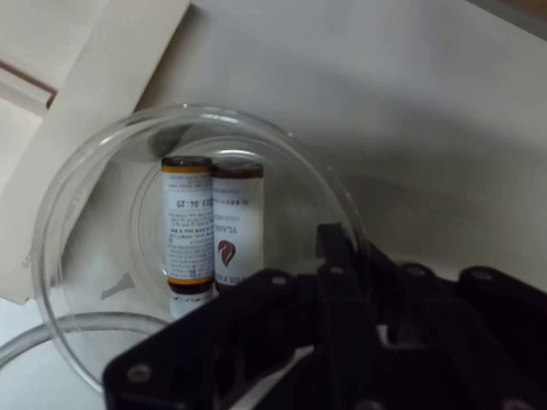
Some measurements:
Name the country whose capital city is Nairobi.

Nairobi is the capital city of Kenya.

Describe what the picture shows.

A black gripper reaches toward a clear round container holding two small dark bottles with printed labels, on a pale surface.

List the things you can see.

I can see a clear round container, two small labelled bottles, a black gripper, part of another clear rim and some pale, flat-sided objects on a light surface.

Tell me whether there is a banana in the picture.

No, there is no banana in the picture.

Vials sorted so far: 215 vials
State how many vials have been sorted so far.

215 vials have been sorted so far.

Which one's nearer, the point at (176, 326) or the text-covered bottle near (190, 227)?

When the point at (176, 326) and the text-covered bottle near (190, 227) are compared by distance to the camera, the closer is the point at (176, 326).

